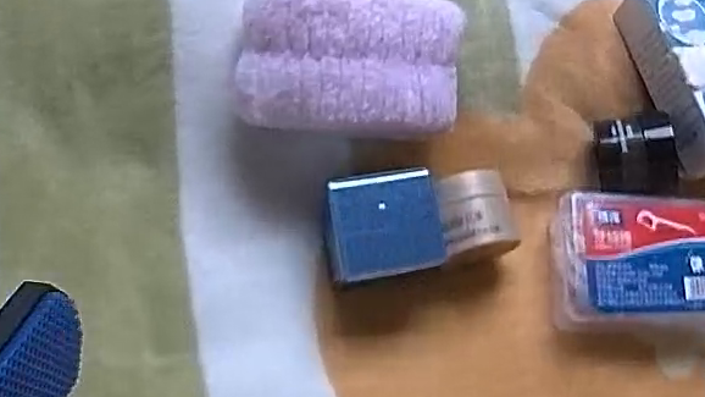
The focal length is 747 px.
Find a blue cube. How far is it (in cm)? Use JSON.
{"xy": [382, 225], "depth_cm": 26.4}
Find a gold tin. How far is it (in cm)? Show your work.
Pixel: (480, 213)
Edge pixels: (470, 171), (484, 257)
Span in pixels = √((484 − 470)² + (257 − 171)²) = 87 px
Real span ≈ 3.4 cm
Depth = focal length × real span ÷ span in pixels = 747 × 3.4 ÷ 87 = 29.2 cm
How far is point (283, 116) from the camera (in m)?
0.265
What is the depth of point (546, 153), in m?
0.311
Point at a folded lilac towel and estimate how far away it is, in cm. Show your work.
Pixel: (352, 60)
Edge pixels: (238, 49), (457, 72)
Span in pixels = √((457 − 238)² + (72 − 49)²) = 220 px
Real span ≈ 8.2 cm
Depth = focal length × real span ÷ span in pixels = 747 × 8.2 ÷ 220 = 27.8 cm
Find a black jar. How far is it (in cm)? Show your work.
Pixel: (635, 149)
Edge pixels: (627, 117), (643, 194)
Span in pixels = √((643 − 627)² + (194 − 117)²) = 79 px
Real span ≈ 3.3 cm
Depth = focal length × real span ÷ span in pixels = 747 × 3.3 ÷ 79 = 31.2 cm
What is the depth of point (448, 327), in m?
0.279
